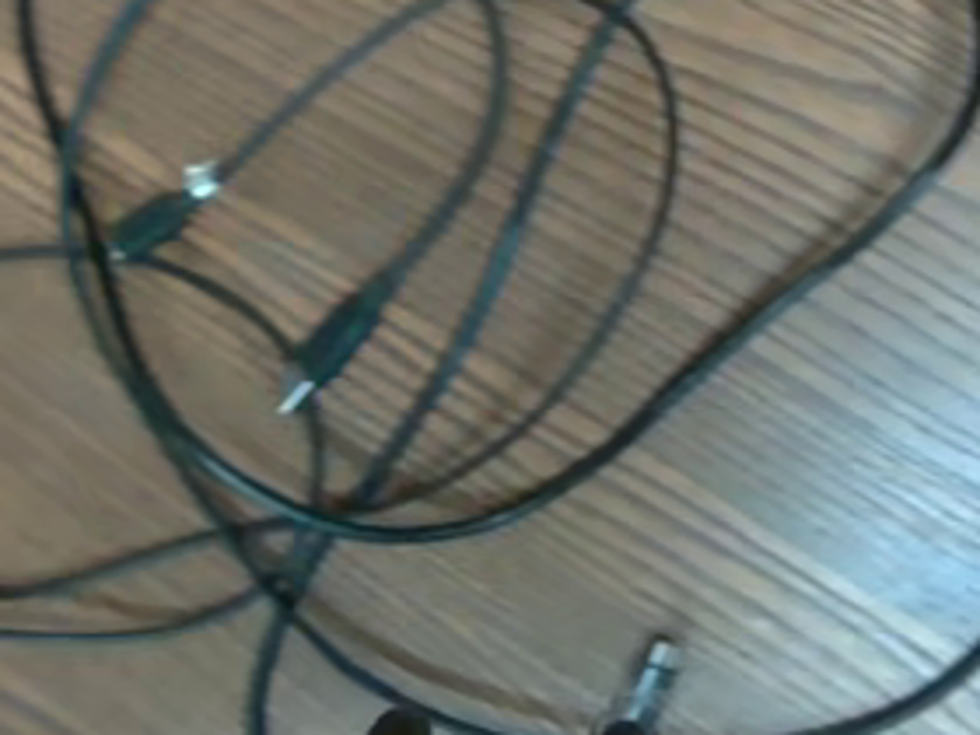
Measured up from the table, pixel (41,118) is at 0 millimeters.
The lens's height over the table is 326 millimeters.
